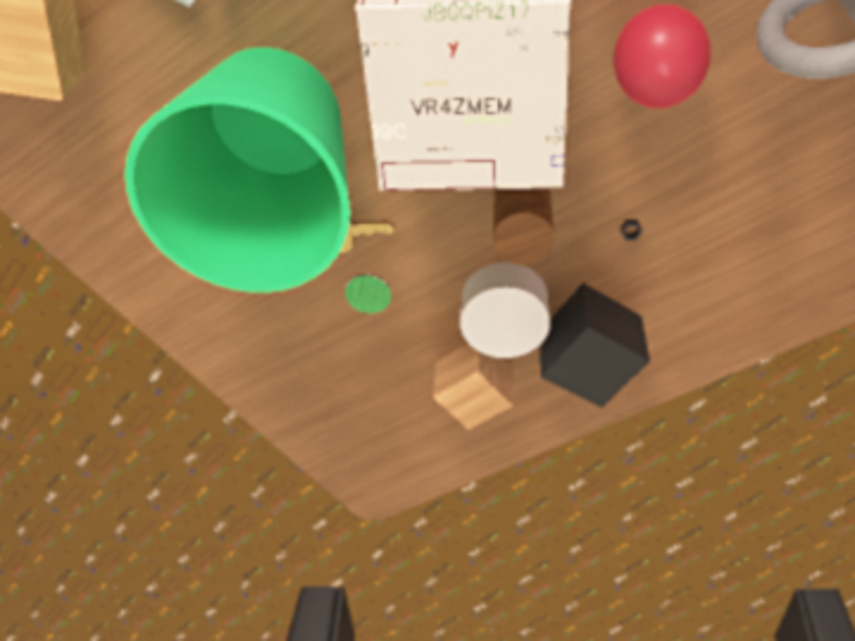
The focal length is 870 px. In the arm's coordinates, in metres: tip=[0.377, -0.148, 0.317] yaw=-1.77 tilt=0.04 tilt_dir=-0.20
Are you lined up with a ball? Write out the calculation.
Ball: pixel (663, 55)
Spot straight below the gripper: (529, 19)
Offset right in the picture: about 0.054 m
Offset up in the picture: about -0.028 m
Picture right, in the arm's axes = (cos(yaw), sin(yaw)) = (cos(-1.77), sin(-1.77)) = (-0.198, -0.980)
Picture up, in the arm's axes = (-sin(yaw), cos(yaw)) = (0.980, -0.198)
Move = offset right * picture right + offset up * picture up = 0.054 * (-0.198, -0.980) + (-0.028) * (0.980, -0.198) = (-0.038, -0.047) m
Target = tip + move = (0.377, -0.148) + (-0.038, -0.047) = (0.339, -0.195) m
Length of the move = sqrt((-0.038)^2 + (-0.047)^2) = 0.060 m
Lined up (within 0.02 m)? 0.060 >= 0.02, so no
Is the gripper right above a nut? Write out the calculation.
Nut: pixel (632, 234)
Spot straight below the gripper: (529, 19)
Offset right in the picture: about 0.056 m
Offset up in the picture: about -0.132 m
Picture right, in the arm's axes = (cos(yaw), sin(yaw)) = (cos(-1.77), sin(-1.77)) = (-0.198, -0.980)
Picture up, in the arm's axes = (-sin(yaw), cos(yaw)) = (0.980, -0.198)
Move = offset right * picture right + offset up * picture up = 0.056 * (-0.198, -0.980) + (-0.132) * (0.980, -0.198) = (-0.140, -0.029) m
Target = tip + move = (0.377, -0.148) + (-0.140, -0.029) = (0.237, -0.177) m
Length of the move = sqrt((-0.140)^2 + (-0.029)^2) = 0.143 m
Lined up (within 0.02 m)? 0.143 >= 0.02, so no
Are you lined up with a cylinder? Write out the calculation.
Cylinder: pixel (522, 225)
Spot straight below the gripper: (529, 19)
Offset right in the picture: about 0.000 m
Offset up in the picture: about -0.102 m
Picture right, in the arm's axes = (cos(yaw), sin(yaw)) = (cos(-1.77), sin(-1.77)) = (-0.198, -0.980)
Picture up, in the arm's axes = (-sin(yaw), cos(yaw)) = (0.980, -0.198)
Move = offset right * picture right + offset up * picture up = 0.000 * (-0.198, -0.980) + (-0.102) * (0.980, -0.198) = (-0.100, 0.020) m
Target = tip + move = (0.377, -0.148) + (-0.100, 0.020) = (0.277, -0.128) m
Length of the move = sqrt((-0.100)^2 + 0.020^2) = 0.102 m
Lined up (within 0.02 m)? 0.102 >= 0.02, so no
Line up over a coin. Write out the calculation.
Coin: pixel (367, 294)
Spot straight below the gripper: (529, 19)
Offset right in the picture: about -0.082 m
Offset up in the picture: about -0.169 m
Picture right, in the arm's axes = (cos(yaw), sin(yaw)) = (cos(-1.77), sin(-1.77)) = (-0.198, -0.980)
Picture up, in the arm's axes = (-sin(yaw), cos(yaw)) = (0.980, -0.198)
Move = offset right * picture right + offset up * picture up = -0.082 * (-0.198, -0.980) + (-0.169) * (0.980, -0.198) = (-0.149, 0.114) m
Target = tip + move = (0.377, -0.148) + (-0.149, 0.114) = (0.228, -0.034) m
Length of the move = sqrt((-0.149)^2 + 0.114^2) = 0.188 m
Lined up to begin with (within 0.02 m)? 0.188 >= 0.02, so no
